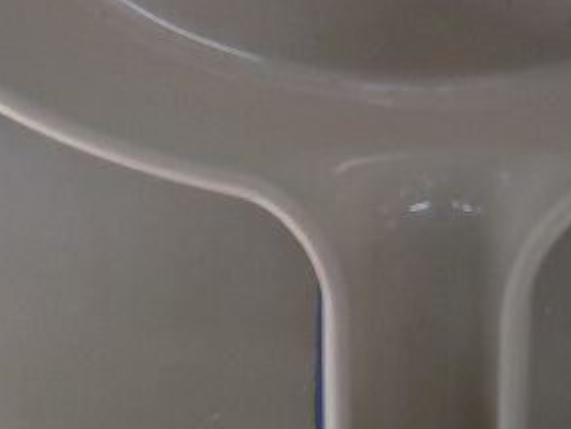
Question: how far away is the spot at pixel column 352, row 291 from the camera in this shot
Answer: Somewhere near 15.3 cm.

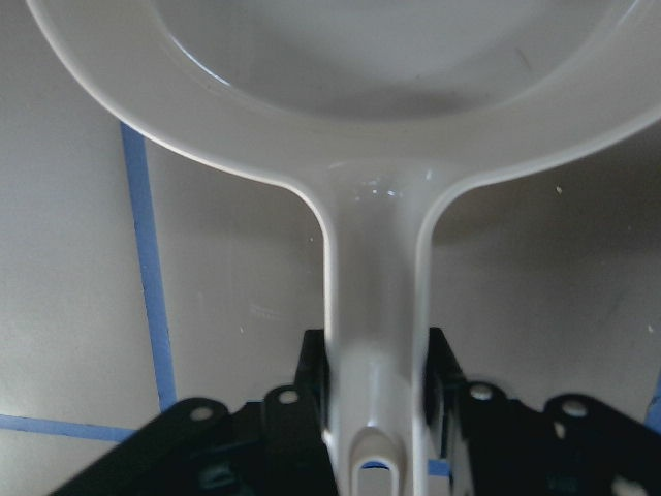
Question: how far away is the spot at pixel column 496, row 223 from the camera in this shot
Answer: Somewhere near 20.3 cm.

